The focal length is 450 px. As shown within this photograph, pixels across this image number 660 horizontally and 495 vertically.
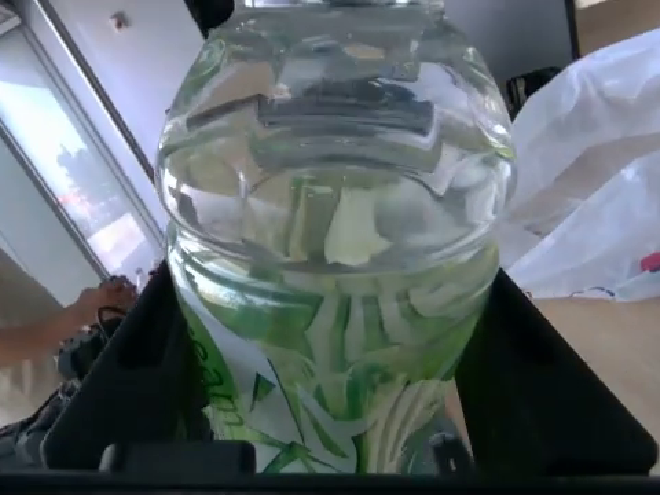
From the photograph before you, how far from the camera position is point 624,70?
501mm

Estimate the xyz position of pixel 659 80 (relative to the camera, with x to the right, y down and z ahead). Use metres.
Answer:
(0.327, -0.167, 0.476)

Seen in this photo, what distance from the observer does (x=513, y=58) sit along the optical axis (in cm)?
78.1

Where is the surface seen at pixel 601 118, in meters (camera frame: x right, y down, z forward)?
(0.313, -0.149, 0.547)

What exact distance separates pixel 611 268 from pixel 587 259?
16mm

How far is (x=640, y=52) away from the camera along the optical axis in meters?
0.478

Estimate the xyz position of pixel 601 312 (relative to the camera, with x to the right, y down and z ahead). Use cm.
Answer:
(20.9, 5.1, 36.7)

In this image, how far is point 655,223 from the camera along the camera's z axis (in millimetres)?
332

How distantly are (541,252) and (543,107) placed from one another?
0.262 m

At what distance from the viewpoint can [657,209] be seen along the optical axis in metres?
0.332

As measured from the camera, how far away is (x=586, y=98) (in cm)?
54.3

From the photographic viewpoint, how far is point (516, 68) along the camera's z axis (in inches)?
30.72

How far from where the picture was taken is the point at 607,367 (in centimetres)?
32.3

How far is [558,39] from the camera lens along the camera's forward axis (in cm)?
69.4
